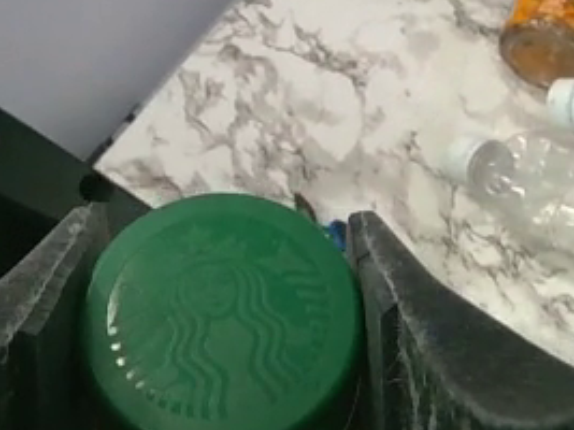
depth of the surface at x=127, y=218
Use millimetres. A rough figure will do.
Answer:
224 mm
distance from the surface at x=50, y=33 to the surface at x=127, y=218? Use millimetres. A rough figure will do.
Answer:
530 mm
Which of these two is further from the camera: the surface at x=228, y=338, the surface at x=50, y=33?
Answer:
The surface at x=50, y=33
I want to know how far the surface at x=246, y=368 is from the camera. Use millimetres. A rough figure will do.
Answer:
109 mm
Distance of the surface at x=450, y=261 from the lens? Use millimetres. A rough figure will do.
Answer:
504 mm
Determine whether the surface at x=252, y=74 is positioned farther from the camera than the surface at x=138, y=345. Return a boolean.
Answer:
True
